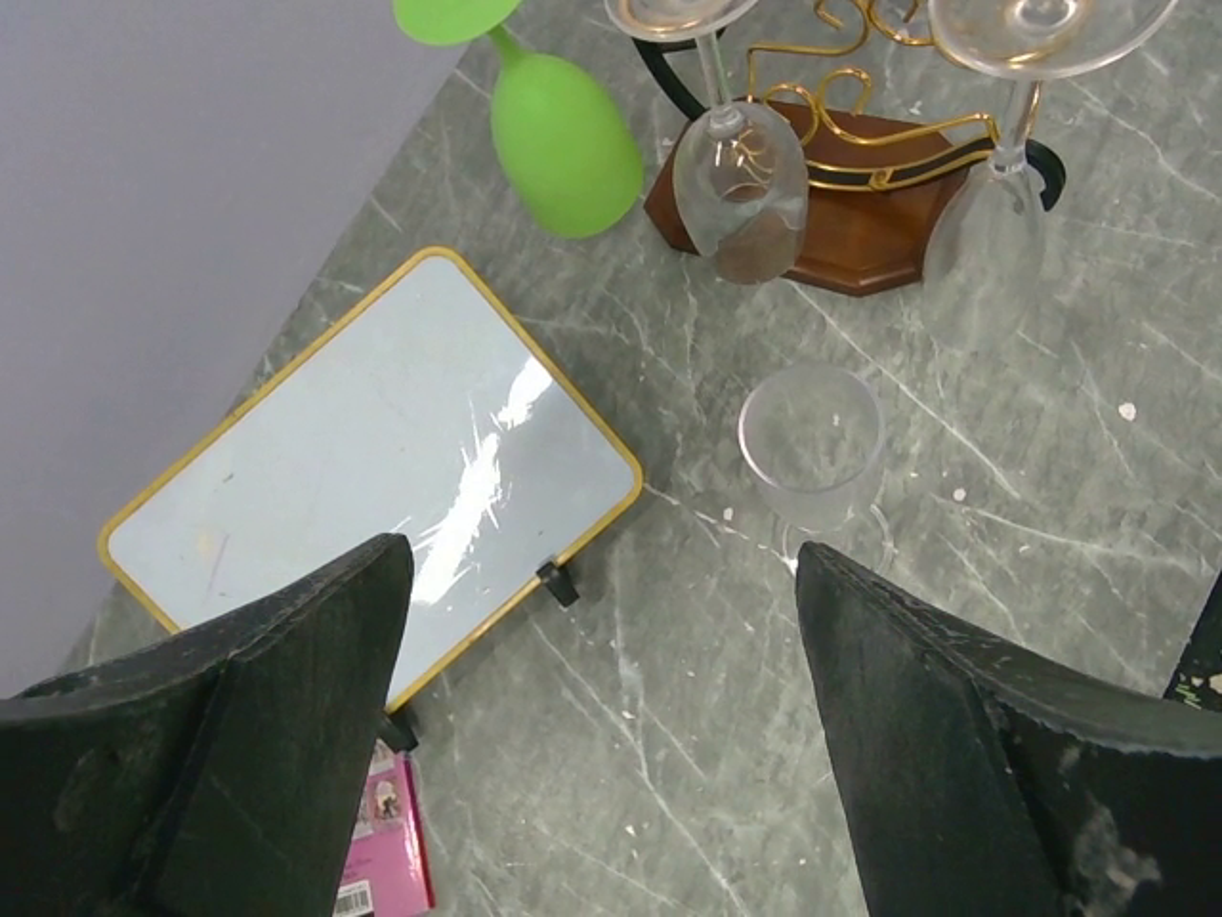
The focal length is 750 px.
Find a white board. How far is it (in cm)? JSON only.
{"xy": [478, 476], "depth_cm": 48.6}
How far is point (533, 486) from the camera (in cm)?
49.0
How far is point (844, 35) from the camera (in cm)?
58.4
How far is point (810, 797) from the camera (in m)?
0.428
